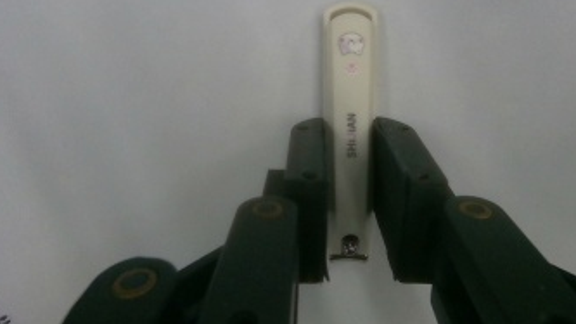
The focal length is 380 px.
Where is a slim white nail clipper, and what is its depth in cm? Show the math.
Position in the image: (352, 18)
Edge pixels: (350, 2), (350, 257)
Apparent size = 257 - 2 = 255 px
Real size ≈ 6.7 cm
Depth = focal length * real size / apparent size = 380 * 6.7 / 255 = 10.0 cm
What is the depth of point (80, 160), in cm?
11.3
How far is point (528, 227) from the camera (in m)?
0.111
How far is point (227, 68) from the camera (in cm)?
11.1
